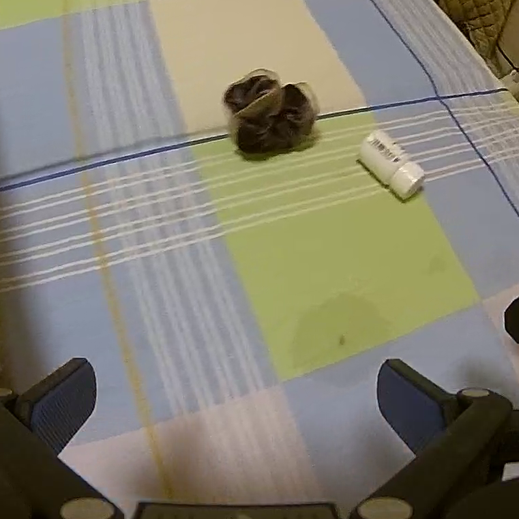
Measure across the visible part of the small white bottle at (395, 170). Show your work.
Actual size ≈ 5.0 cm
Endpoints: (364, 139), (416, 190)
Size in the image = √((416 - 364)² + (190 - 139)²) = 73 px
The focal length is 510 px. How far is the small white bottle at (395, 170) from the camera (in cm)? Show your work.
Distance = focal length · actual size / size in the image = 510 · 5.0 / 73 = 34.9 cm
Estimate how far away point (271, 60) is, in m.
0.400
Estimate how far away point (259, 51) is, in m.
0.403
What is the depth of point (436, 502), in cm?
6.1
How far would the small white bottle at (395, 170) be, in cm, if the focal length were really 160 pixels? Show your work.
Distance = focal length · actual size / size in the image = 160 · 5.0 / 73 = 11.0 cm
